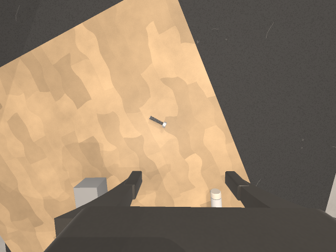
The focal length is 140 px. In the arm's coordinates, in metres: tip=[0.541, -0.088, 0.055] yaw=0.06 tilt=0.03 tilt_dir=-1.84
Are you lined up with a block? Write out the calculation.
Block: pixel (89, 190)
Spot straight below the gripper: (178, 143)
Offset right in the image ≈ -0.130 m
Offset up in the image ≈ -0.061 m
Image right, in the arm's axes = (cos(yaw), sin(yaw)) = (cos(0.06), sin(0.06)) = (0.998, 0.060)
Image up, in the arm's axes = (-sin(yaw), cos(yaw)) = (-0.060, 0.998)
Move = offset right * image right + offset up * image up = -0.130 * (0.998, 0.060) + (-0.061) * (-0.060, 0.998) = (-0.126, -0.069) m
Goal = tip + move = (0.541, -0.088) + (-0.126, -0.069) = (0.415, -0.157) m
Distance to move = sqrt((-0.126)^2 + (-0.069)^2) = 0.144 m
Lined up (within 0.02 m)? 0.144 >= 0.02, so no
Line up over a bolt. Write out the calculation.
Bolt: pixel (158, 121)
Spot straight below the gripper: (178, 143)
Offset right in the image ≈ -0.031 m
Offset up in the image ≈ 0.037 m
Image right, in the arm's axes = (cos(yaw), sin(yaw)) = (cos(0.06), sin(0.06)) = (0.998, 0.060)
Image up, in the arm's axes = (-sin(yaw), cos(yaw)) = (-0.060, 0.998)
Move = offset right * image right + offset up * image up = -0.031 * (0.998, 0.060) + 0.037 * (-0.060, 0.998) = (-0.033, 0.035) m
Goal = tip + move = (0.541, -0.088) + (-0.033, 0.035) = (0.508, -0.053) m
Distance to move = sqrt((-0.033)^2 + 0.035^2) = 0.048 m
Lined up already (within 0.02 m)? 0.048 >= 0.02, so no
